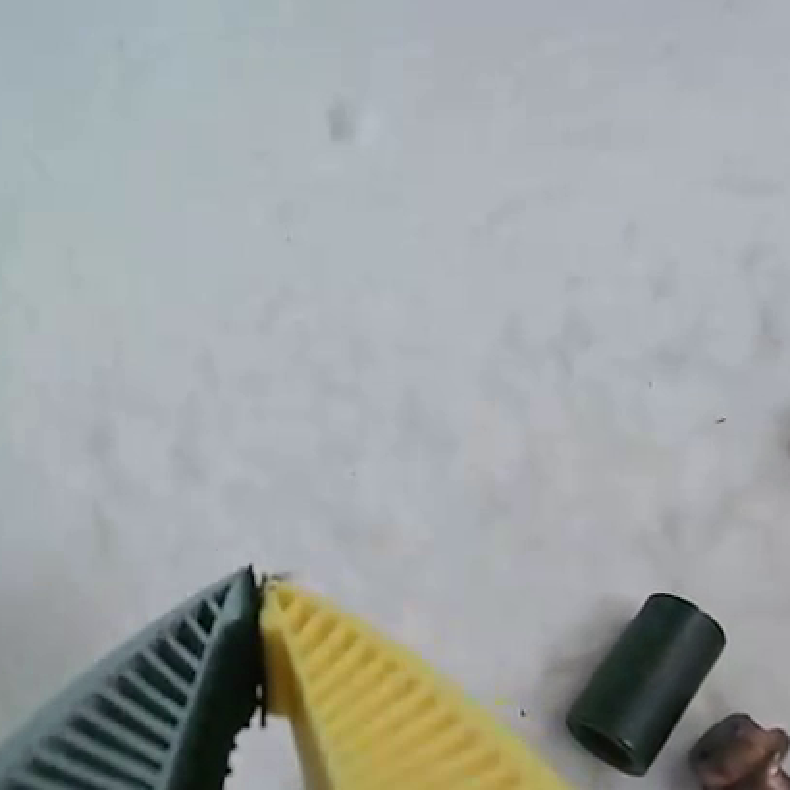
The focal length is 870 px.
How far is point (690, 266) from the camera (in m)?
0.239
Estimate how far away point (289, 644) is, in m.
0.115
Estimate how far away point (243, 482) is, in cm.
21.6
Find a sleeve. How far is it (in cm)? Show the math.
Position in the image: (644, 679)
Endpoints: (598, 756), (693, 606)
Span in the image = √((693 − 598)² + (756 − 606)²) = 178 px
True span ≈ 3.8 cm
Distance from the camera = focal length × true span ÷ span in the image = 870 × 3.8 ÷ 178 = 18.6 cm
